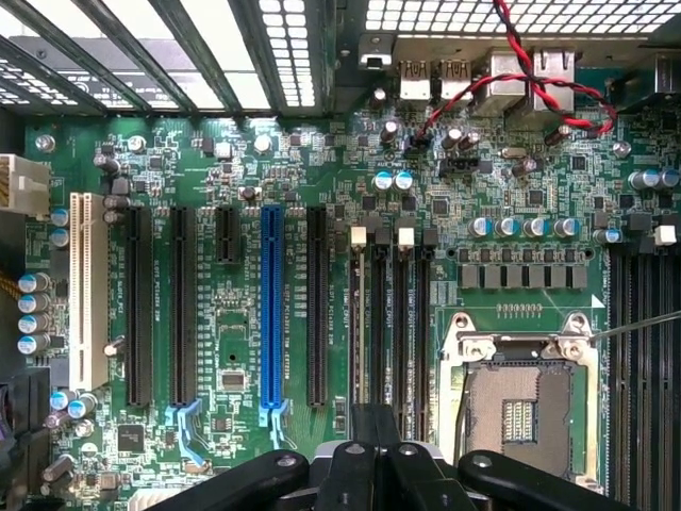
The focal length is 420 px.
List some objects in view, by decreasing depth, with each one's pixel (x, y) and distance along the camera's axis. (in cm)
black RAM slot: [645, 364], 19.6 cm
black PCIe slot: [424, 263], 19.3 cm
silver capacitor: [569, 227], 19.0 cm
silver capacitor: [647, 179], 19.0 cm
silver capacitor: [534, 227], 19.0 cm
silver capacitor: [64, 463], 18.9 cm
black PCIe slot: [317, 292], 18.9 cm
black PCIe slot: [400, 260], 18.8 cm
black PCIe slot: [183, 307], 18.8 cm
blue PCIe slot: [271, 216], 18.8 cm
black PCIe slot: [138, 253], 18.7 cm
silver capacitor: [110, 165], 18.7 cm
black RAM slot: [227, 218], 18.6 cm
green motherboard: [267, 279], 18.6 cm
silver capacitor: [388, 133], 18.6 cm
silver capacitor: [453, 136], 18.5 cm
black PCIe slot: [379, 252], 18.3 cm
white plastic connector: [664, 234], 18.0 cm
white PCI slot: [88, 320], 17.9 cm
white plastic connector: [25, 184], 17.3 cm

